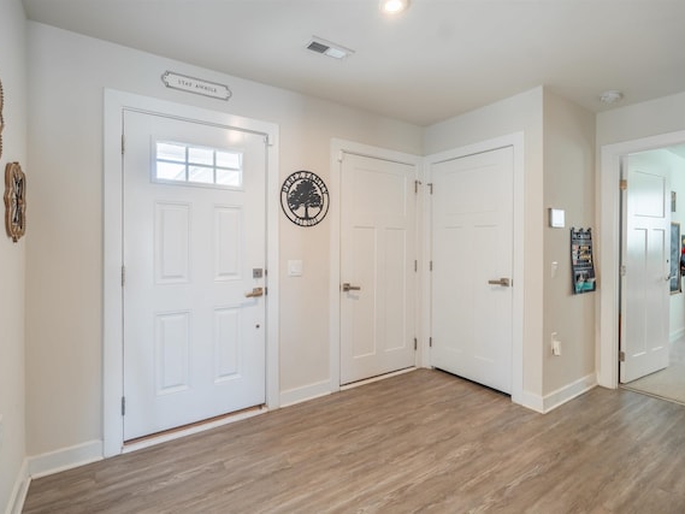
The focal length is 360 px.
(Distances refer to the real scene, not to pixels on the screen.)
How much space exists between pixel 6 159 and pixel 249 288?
1541 millimetres

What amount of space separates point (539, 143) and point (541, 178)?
0.87 ft

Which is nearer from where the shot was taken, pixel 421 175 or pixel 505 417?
pixel 505 417

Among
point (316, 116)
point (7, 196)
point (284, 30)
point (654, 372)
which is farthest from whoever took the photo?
point (654, 372)

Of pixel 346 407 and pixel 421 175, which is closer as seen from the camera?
pixel 346 407

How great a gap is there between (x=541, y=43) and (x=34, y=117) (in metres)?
2.97

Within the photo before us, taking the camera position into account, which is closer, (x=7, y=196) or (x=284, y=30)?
(x=7, y=196)

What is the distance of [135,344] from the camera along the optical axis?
7.40 ft

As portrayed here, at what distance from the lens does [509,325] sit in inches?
121

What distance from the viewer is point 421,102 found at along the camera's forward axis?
3143mm

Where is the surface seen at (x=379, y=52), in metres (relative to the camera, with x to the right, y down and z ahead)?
(0.24, -1.30, 2.33)

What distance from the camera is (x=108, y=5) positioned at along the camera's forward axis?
6.02 feet

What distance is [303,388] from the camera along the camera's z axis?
9.76 feet

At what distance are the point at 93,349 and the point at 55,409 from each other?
0.36 metres

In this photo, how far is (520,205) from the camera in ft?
9.73

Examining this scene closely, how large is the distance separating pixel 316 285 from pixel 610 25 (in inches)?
97.8

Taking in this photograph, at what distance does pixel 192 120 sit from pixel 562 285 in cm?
310

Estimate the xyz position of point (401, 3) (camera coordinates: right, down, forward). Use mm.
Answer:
(293, -1269, 1829)

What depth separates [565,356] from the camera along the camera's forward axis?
3070 millimetres

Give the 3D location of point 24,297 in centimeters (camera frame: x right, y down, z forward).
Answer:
(-173, 22, 191)

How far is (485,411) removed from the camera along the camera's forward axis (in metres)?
2.85

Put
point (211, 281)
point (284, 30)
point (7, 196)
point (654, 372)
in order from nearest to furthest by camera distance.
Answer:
point (7, 196)
point (284, 30)
point (211, 281)
point (654, 372)

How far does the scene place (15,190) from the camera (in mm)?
1646
